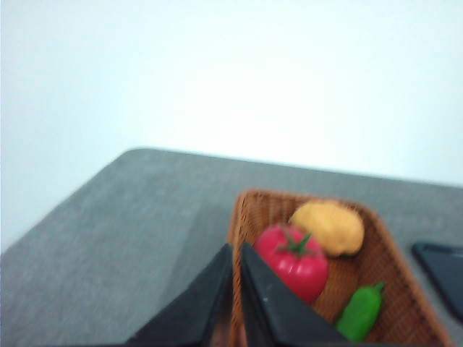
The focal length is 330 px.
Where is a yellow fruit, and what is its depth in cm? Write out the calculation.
Location: (329, 228)
Opposite edges: (305, 202), (360, 248)
Span in pixels = sqrt((360 - 305)**2 + (248 - 202)**2) = 72 px
True span ~ 9.0 cm
Depth = focal length * true span / span in pixels = 330 * 9.0 / 72 = 41.2 cm
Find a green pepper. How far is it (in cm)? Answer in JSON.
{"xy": [359, 313], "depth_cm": 31.5}
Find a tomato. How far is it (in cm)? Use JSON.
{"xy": [293, 261], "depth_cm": 32.2}
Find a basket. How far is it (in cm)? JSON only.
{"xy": [249, 217], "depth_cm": 45.8}
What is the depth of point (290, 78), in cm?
69.3
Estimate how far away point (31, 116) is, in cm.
74.3
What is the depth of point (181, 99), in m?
0.725
